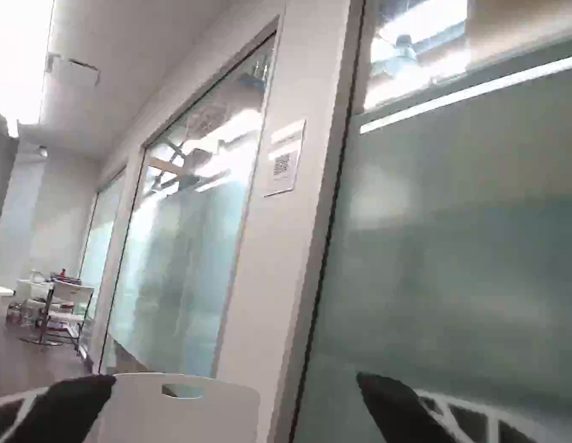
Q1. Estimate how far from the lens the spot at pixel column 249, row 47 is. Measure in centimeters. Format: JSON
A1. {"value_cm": 243.1}

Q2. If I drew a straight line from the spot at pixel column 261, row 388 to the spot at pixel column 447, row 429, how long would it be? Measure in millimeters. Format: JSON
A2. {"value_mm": 1418}

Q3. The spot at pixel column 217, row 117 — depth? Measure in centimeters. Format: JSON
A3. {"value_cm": 275.3}

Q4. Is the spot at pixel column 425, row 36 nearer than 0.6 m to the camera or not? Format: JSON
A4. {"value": false}

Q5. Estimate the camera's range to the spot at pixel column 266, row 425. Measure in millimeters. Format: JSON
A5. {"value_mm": 1305}

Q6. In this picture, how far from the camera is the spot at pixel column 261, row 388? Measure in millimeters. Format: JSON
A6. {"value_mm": 1383}

